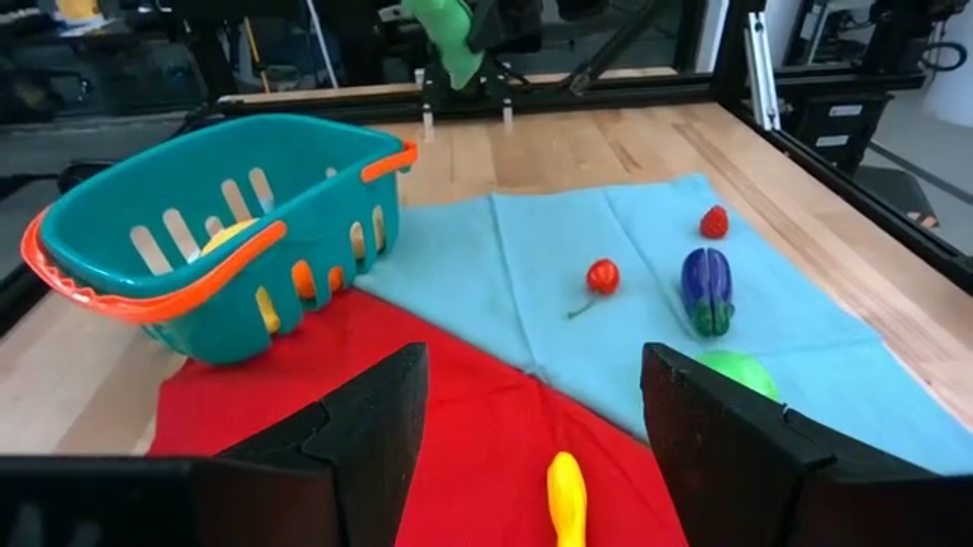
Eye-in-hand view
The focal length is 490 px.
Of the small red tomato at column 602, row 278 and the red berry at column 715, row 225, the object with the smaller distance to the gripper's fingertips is the small red tomato.
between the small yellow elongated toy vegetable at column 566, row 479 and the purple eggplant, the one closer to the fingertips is the small yellow elongated toy vegetable.
